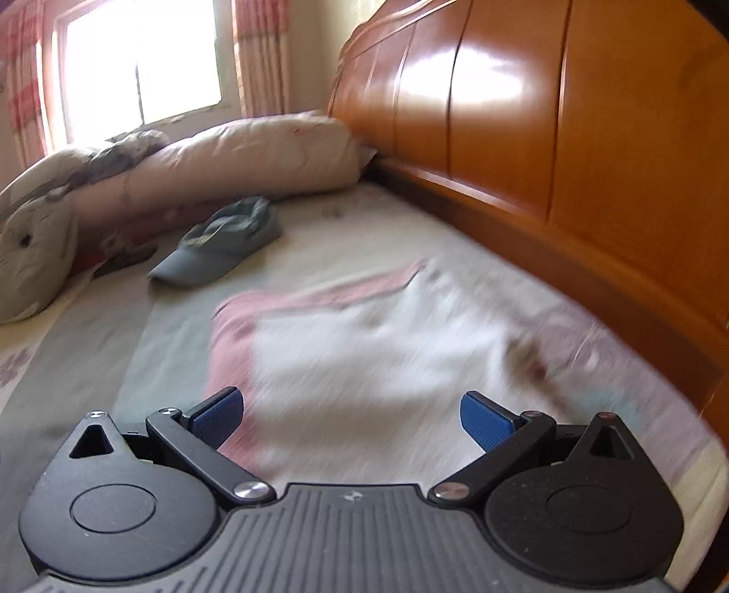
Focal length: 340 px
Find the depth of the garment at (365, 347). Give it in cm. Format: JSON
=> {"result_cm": 22.5}
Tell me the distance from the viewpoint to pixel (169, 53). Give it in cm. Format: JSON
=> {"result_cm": 167.9}
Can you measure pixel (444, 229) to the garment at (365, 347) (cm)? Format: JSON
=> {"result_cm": 38.3}
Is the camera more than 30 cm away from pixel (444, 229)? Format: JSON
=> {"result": true}
